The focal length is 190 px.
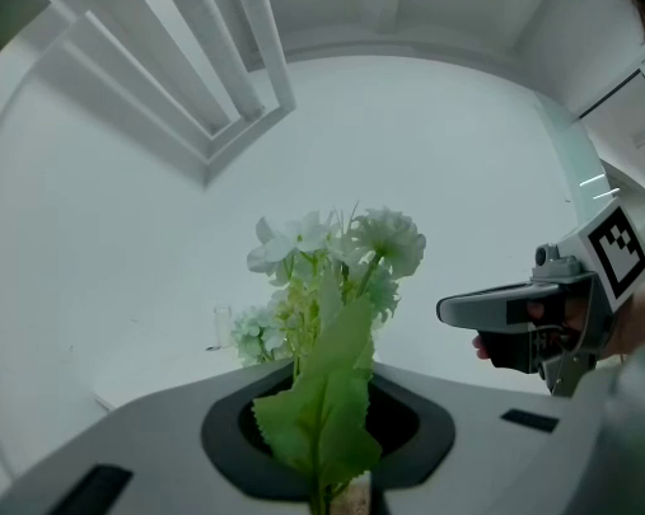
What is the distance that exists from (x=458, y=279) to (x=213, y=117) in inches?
59.41

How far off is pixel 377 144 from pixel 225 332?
3.739ft

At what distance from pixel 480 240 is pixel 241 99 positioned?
1.360m

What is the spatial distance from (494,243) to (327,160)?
89.0 centimetres

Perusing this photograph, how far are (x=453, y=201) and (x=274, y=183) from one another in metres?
0.849

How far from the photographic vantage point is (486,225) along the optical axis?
746mm

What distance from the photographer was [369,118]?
0.869 m

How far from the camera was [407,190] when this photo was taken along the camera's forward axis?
0.807m

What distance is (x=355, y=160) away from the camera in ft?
2.789

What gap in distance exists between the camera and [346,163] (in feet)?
2.799

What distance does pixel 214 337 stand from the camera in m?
0.798

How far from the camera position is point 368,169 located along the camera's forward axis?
0.838 m

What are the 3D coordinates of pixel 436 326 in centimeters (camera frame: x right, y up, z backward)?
(48.6, -28.8, -71.1)

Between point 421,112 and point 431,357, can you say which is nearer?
point 431,357

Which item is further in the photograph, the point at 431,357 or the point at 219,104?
the point at 219,104

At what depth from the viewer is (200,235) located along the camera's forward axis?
34.02 inches

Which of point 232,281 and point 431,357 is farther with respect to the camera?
point 232,281

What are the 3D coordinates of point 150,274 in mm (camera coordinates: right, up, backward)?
(-627, -53, -563)

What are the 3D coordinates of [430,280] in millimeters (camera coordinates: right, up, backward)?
(455, -93, -741)

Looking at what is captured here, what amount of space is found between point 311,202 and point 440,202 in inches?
23.39

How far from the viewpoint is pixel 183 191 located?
0.755 m
